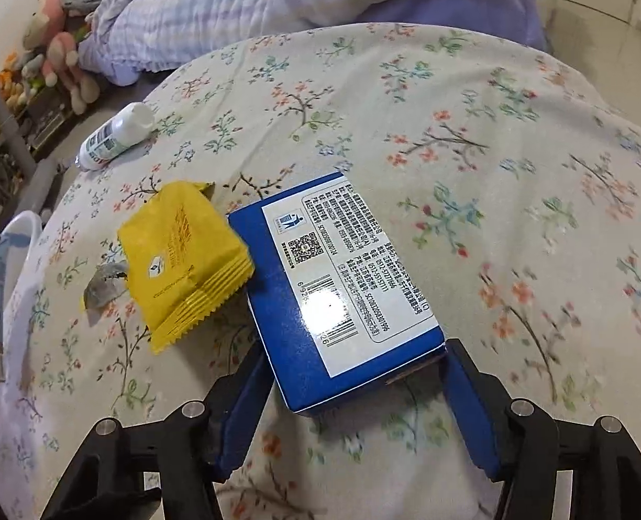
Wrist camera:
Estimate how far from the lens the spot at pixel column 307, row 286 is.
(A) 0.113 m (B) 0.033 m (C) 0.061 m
(A)
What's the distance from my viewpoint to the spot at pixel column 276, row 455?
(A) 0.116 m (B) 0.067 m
(A)
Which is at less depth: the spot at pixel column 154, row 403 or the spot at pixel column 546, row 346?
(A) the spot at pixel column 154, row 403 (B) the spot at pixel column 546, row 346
(B)
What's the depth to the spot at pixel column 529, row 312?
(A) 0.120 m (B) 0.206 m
(A)
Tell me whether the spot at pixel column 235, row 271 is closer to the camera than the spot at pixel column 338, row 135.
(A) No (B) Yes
(B)
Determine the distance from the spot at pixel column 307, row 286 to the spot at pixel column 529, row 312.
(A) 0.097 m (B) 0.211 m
(A)
